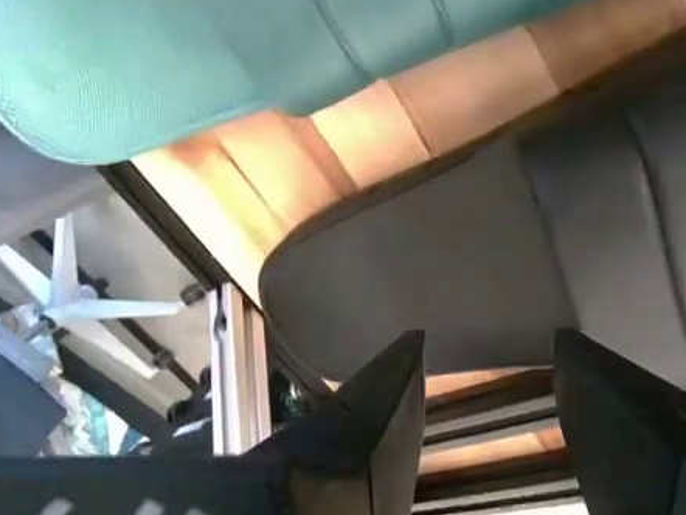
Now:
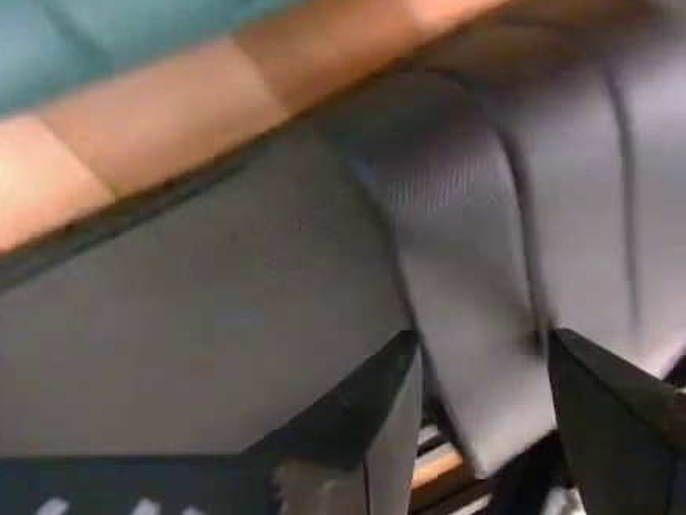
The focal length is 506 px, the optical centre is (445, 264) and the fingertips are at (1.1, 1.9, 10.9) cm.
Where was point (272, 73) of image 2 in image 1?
[549, 54]
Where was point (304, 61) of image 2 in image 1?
[579, 44]
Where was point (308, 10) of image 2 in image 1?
[595, 2]
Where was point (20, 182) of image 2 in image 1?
[375, 134]
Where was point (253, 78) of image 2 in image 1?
[534, 57]
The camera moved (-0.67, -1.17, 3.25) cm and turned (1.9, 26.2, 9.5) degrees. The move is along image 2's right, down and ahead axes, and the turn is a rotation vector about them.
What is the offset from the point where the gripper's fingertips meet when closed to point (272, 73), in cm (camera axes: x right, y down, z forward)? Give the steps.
Match in image 1: (549, 54)
Lens distortion: small, but there's too little parallax to triangulate reliably
Depth by eye ≈ 13.9 cm
Right of the camera = (x − centre x) × depth ÷ focal length = (272 − 445) × 13.9 ÷ 506 = -4.8 cm
Down from the camera = (y − centre y) × depth ÷ focal length = (73 − 264) × 13.9 ÷ 506 = -5.2 cm
From the fingertips = (right, down, depth) − fingertips = (-4.8, -5.2, 13.9) − (1.1, 1.9, 10.9) = (-5.9, -7.1, 3.0) cm
Between the fingers? no
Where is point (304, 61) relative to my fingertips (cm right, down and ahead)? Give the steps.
Match in image 1: (579, 44)
Lens distortion: small
Without the rotation = (579, 44) rotated by (-1.9, -26.2, -9.5) degrees = (307, 64)
Disparity in x = 307 − 304 = 3 px, too small to triangulate
Depth by eye ≈ 13.9 cm
Right of the camera = (x − centre x) × depth ÷ focal length = (304 − 445) × 13.9 ÷ 506 = -3.9 cm
Down from the camera = (y − centre y) × depth ÷ focal length = (61 − 264) × 13.9 ÷ 506 = -5.6 cm
From the fingertips = (right, down, depth) − fingertips = (-3.9, -5.6, 13.9) − (1.1, 1.9, 10.9) = (-5.0, -7.5, 3.0) cm
Between the fingers? no
